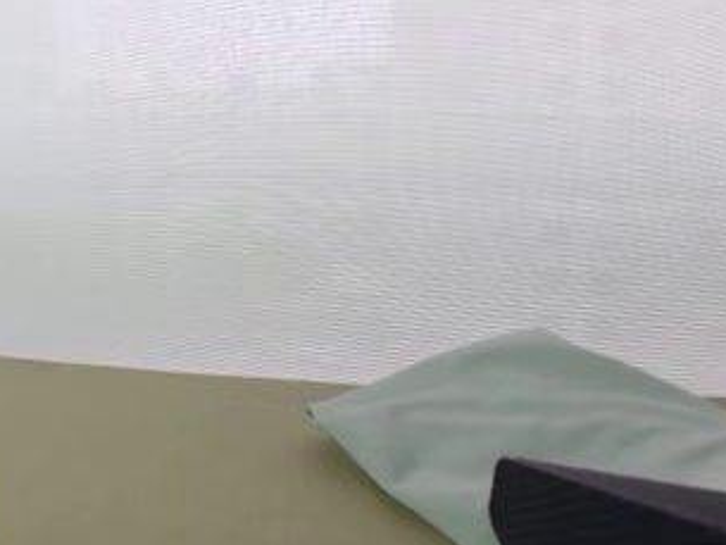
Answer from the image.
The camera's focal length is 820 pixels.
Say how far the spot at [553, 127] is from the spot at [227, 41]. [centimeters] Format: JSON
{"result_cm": 24.0}
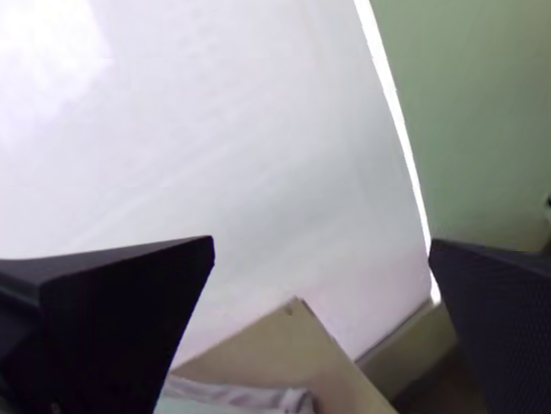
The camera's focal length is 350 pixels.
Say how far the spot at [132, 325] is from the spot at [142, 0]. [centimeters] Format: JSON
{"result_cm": 35.1}
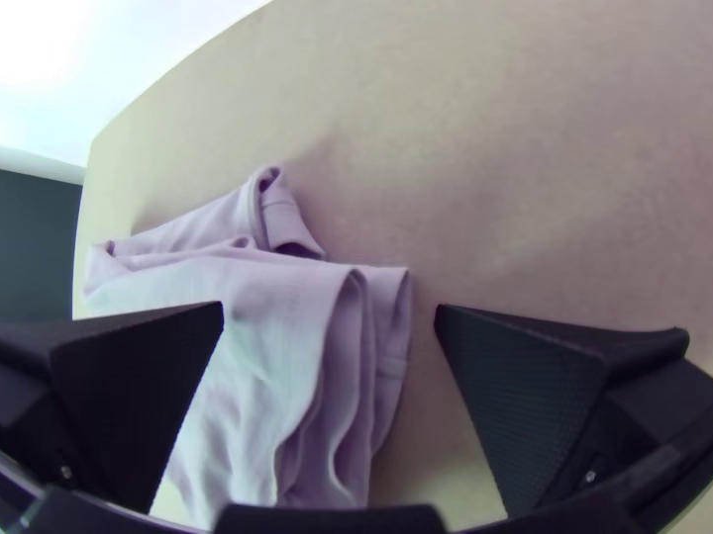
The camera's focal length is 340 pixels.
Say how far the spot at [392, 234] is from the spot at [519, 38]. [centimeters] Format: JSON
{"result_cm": 9.8}
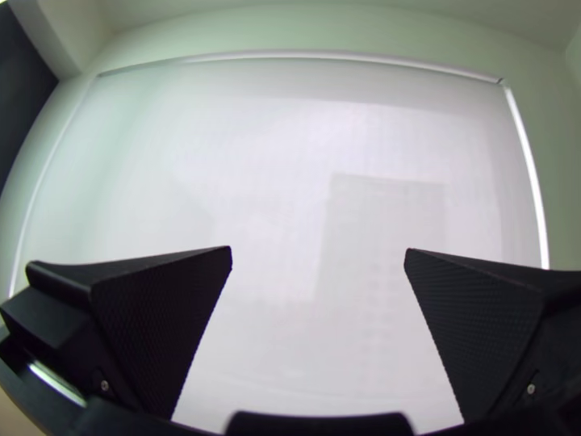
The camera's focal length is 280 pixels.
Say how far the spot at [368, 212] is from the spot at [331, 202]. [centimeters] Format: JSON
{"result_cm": 9.0}
